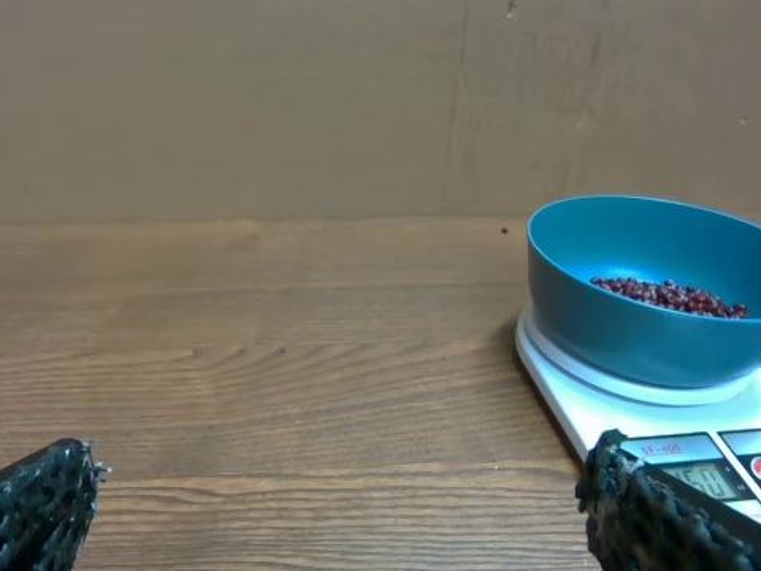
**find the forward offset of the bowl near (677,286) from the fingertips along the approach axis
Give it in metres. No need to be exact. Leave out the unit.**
0.27

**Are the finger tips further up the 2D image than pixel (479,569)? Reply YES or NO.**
YES

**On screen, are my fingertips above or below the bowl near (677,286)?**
below

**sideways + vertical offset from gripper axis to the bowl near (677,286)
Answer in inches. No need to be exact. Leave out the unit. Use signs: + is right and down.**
[10, 4]

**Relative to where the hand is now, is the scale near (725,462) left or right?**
right

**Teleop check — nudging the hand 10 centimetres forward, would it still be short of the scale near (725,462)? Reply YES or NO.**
YES

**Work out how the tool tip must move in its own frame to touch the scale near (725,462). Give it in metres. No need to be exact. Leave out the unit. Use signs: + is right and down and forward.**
[0.21, 0.14, 0.14]

